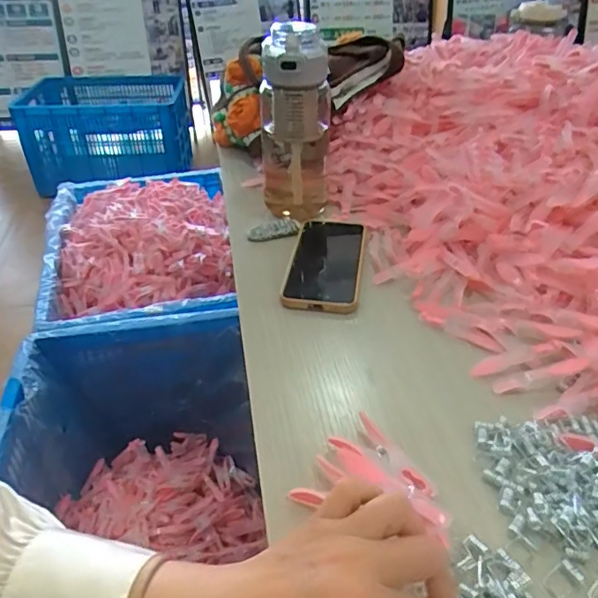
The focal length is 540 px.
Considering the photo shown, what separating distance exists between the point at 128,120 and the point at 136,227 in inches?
50.44

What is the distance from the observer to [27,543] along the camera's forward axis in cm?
30.0

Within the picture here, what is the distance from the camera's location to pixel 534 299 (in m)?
0.495

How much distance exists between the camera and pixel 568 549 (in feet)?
1.063

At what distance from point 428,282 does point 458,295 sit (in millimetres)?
32

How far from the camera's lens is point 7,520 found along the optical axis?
307 mm

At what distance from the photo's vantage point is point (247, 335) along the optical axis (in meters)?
0.480

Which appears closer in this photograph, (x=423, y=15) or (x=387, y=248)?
(x=387, y=248)

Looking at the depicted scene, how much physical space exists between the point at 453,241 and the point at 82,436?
771mm

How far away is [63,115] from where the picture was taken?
2.034m

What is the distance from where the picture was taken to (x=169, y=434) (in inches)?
44.03

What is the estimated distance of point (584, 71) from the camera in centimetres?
70.5

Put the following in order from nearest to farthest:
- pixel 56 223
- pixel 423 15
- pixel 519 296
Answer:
pixel 519 296 < pixel 56 223 < pixel 423 15

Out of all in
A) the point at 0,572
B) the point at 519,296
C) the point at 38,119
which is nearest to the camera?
the point at 0,572

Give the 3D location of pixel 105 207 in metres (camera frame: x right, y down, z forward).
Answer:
(-0.481, -0.227, 1.331)

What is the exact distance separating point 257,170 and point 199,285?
0.467 m

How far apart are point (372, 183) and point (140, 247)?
0.683 m

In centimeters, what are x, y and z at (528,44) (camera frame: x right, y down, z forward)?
(38.6, -42.7, 90.0)

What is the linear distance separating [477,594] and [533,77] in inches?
26.97

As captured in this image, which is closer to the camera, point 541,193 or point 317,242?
point 541,193

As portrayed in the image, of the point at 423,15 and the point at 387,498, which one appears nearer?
the point at 387,498

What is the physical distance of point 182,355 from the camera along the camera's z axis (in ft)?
3.454

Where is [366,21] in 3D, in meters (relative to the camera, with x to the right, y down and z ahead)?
(0.309, -1.269, 2.452)
